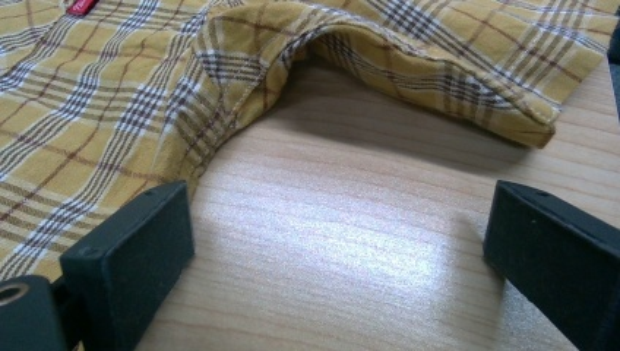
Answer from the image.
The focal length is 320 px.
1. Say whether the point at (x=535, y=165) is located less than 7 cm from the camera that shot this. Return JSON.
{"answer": false}
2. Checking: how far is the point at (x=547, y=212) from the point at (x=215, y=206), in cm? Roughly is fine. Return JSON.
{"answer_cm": 9}
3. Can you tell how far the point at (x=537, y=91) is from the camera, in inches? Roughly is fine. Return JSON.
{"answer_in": 5}
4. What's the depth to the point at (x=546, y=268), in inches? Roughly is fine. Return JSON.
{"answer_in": 3}
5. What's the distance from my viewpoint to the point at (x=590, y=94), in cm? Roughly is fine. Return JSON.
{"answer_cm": 13}
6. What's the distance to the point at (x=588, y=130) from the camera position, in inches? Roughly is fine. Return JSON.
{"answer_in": 5}
